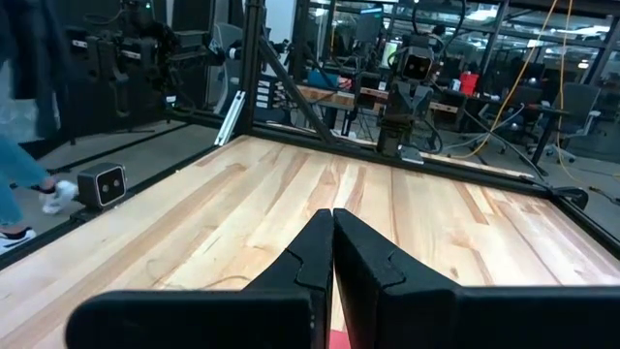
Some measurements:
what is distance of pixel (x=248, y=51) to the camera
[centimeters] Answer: Roughly 72.5 cm from the viewpoint.
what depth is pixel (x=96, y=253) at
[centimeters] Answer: It's roughly 33.2 cm from the lens.
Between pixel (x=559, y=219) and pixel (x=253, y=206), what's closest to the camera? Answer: Pixel (x=253, y=206).
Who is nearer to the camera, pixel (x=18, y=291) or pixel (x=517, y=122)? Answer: Should be pixel (x=18, y=291).
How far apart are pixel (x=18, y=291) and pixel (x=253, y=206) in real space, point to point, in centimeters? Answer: The distance is about 26.7 cm.
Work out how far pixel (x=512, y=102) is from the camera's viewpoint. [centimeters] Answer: About 437.4 cm.
